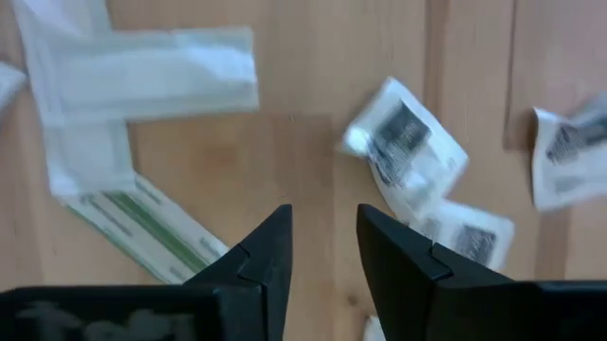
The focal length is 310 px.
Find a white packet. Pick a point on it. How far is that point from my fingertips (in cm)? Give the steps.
Where the fingertips would meet: at (331, 221), depth: about 10.9 cm
White packet: at (396, 136), depth: about 14.5 cm
Ahead = object depth - fingertip depth = 14.5 - 10.9 = 3.6 cm
Right of the fingertips: about 3.4 cm
Down from the fingertips: about -3.4 cm
Straight-line distance = sqrt(ahead^2 + right^2 + down^2) = sqrt(3.6^2 + 3.4^2 + (-3.4)^2) = 6.0 cm
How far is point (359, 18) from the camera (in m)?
0.138
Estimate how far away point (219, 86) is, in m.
0.134
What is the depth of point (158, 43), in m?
0.129
